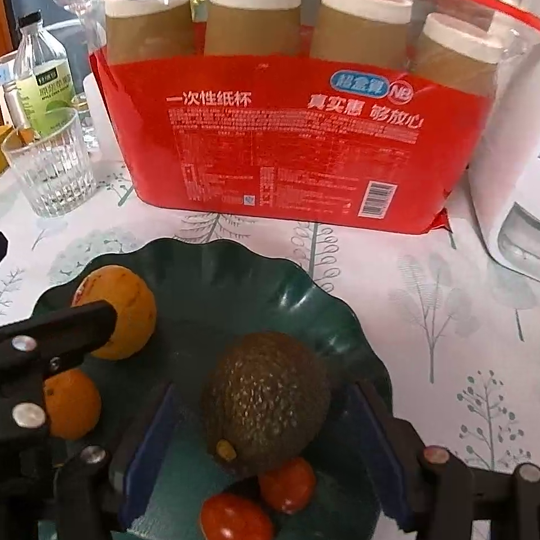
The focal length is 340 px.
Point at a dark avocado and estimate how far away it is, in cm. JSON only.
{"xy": [266, 395], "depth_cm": 13.6}
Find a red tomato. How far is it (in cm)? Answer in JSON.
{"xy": [238, 527], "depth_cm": 12.8}
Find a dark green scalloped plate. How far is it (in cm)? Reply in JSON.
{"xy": [219, 291], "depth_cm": 22.4}
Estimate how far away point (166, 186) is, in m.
0.266
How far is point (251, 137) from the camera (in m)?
0.213
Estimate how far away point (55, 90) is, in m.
0.306
